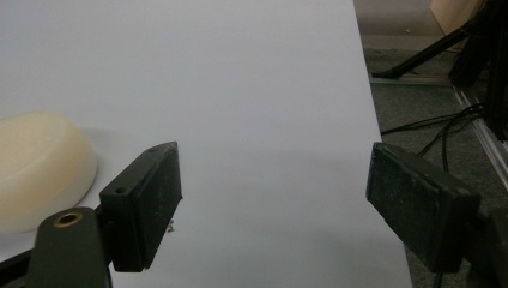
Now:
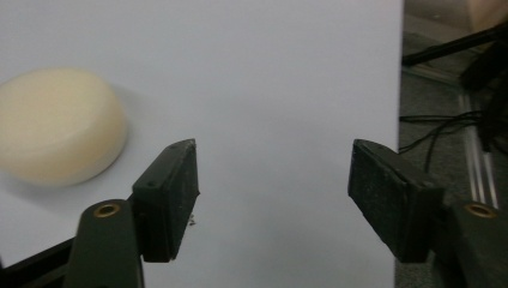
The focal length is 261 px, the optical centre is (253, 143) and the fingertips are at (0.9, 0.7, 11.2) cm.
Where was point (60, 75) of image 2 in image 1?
[20, 118]
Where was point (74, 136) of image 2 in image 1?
[29, 169]
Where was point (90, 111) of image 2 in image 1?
[48, 143]
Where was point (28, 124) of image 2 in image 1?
out of view
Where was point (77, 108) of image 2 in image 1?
[34, 143]
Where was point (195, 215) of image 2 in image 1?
[175, 221]
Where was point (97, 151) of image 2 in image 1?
[58, 183]
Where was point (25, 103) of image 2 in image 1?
out of view
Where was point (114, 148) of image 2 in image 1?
[79, 181]
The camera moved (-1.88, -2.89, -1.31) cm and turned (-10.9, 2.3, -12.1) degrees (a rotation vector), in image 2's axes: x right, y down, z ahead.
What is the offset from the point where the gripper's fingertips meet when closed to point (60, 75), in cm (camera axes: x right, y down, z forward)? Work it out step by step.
Match in image 1: (20, 118)
Lens distortion: small
Without the rotation = (20, 118) rotated by (10.9, -2.3, 12.1) degrees = (3, 9)
Shift in y = 9 − 75 = -66 px
Pixels from centre = 9 − 143 = -134 px
Depth = (focal length × move down − pixels from centre × move ahead) ÷ shift = (261 × (-2.89) − (-134) × (-1.31)) ÷ (-66) = (-754.29 − 175.54) ÷ (-66) = -929.83 ÷ (-66) = 14.1 cm
Right of the camera = (x − centre x) × depth ÷ focal length = (60 − 253) × 14.1 ÷ 261 = -10.4 cm
Down from the camera = (y − centre y) × depth ÷ focal length = (75 − 143) × 14.1 ÷ 261 = -3.7 cm
Offset = (right, down, depth) − fingertips = (-10.4, -3.7, 14.1) − (0.9, 0.7, 11.2) = (-11.3, -4.4, 2.9) cm
Is that point where the fingertips would close? no
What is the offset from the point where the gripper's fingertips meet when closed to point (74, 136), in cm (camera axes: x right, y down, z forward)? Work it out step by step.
Match in image 1: (29, 169)
Lens distortion: small
Without the rotation = (29, 169) rotated by (10.9, -2.3, 12.1) degrees = (11, 68)
Shift in y = 68 − 136 = -68 px
Pixels from centre = 68 − 143 = -75 px
Depth = (focal length × move down − pixels from centre × move ahead) ÷ shift = (261 × (-2.89) − (-75) × (-1.31)) ÷ (-68) = (-754.29 − 98.25) ÷ (-68) = -852.54 ÷ (-68) = 12.5 cm
Right of the camera = (x − centre x) × depth ÷ focal length = (74 − 253) × 12.5 ÷ 261 = -8.6 cm
Down from the camera = (y − centre y) × depth ÷ focal length = (136 − 143) × 12.5 ÷ 261 = -0.3 cm
Offset = (right, down, depth) − fingertips = (-8.6, -0.3, 12.5) − (0.9, 0.7, 11.2) = (-9.5, -1.0, 1.3) cm
Is that point where the fingertips would close? no
